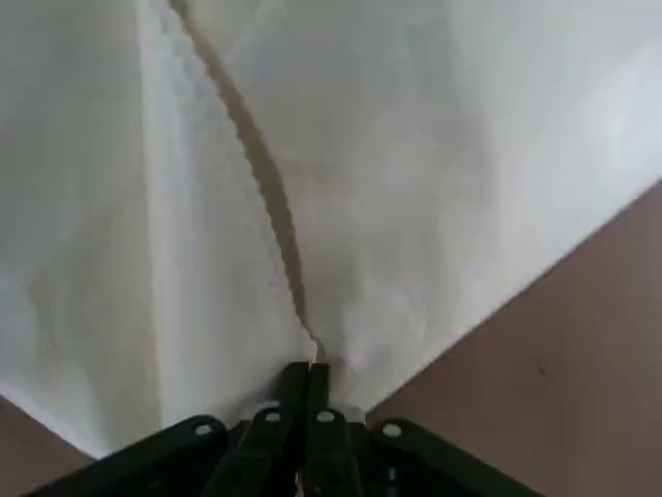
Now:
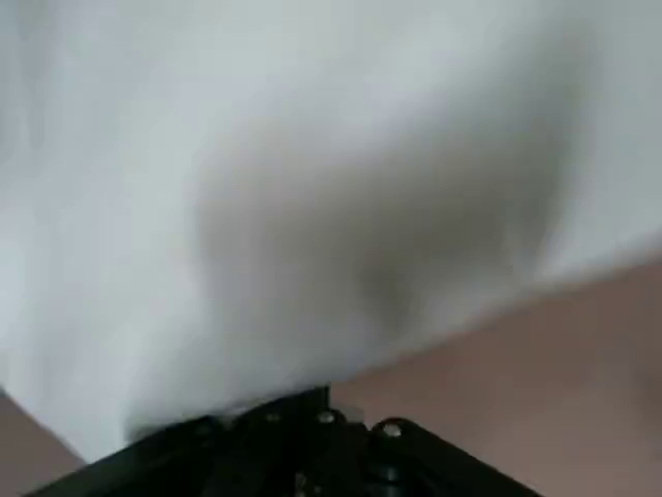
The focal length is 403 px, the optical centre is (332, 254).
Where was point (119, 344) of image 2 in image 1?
out of view
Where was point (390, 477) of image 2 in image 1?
on the gripper
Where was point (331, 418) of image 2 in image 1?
on the gripper
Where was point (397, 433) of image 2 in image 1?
on the gripper
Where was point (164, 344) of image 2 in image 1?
out of view
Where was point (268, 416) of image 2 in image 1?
on the gripper
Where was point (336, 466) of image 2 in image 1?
on the gripper
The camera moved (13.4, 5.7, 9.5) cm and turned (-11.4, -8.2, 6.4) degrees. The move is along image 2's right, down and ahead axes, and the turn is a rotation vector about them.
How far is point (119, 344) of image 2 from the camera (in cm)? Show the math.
In image 1: out of view, so can't triangulate
Depth by eye ~ 14.0 cm
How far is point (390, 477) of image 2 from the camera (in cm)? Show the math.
In image 1: it moves with the camera, so can't triangulate
Depth by eye ~ 10.1 cm
